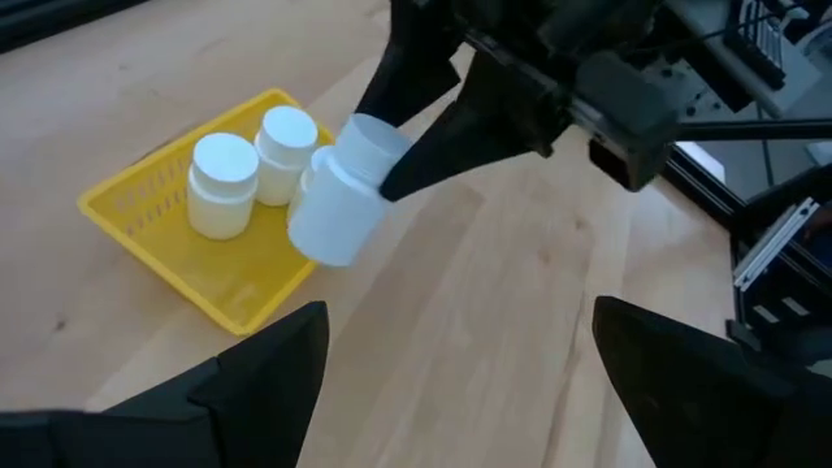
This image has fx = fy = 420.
### Which answer, left or right, is the true side of the gripper where the white pill bottle @ (339, 213) sits in the camera view?
(A) left (B) right
(A) left

### If the gripper pushed the white pill bottle @ (339, 213) sideways away from itself, which way would the white pill bottle @ (339, 213) slide, left or right, from the camera's view?
(A) right (B) left
(B) left

